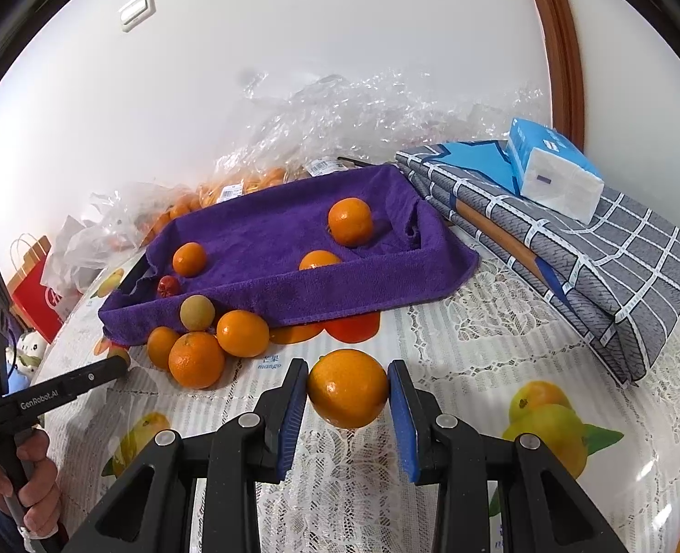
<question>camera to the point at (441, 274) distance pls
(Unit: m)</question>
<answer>0.179</answer>
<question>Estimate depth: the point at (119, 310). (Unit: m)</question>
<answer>0.206</answer>
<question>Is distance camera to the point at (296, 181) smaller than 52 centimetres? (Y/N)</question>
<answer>Y.</answer>
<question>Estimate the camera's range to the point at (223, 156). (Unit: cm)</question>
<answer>47.7</answer>
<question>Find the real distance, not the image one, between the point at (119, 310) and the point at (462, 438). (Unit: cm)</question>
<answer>28.2</answer>
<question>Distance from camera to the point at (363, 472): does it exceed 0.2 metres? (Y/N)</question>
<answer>N.</answer>
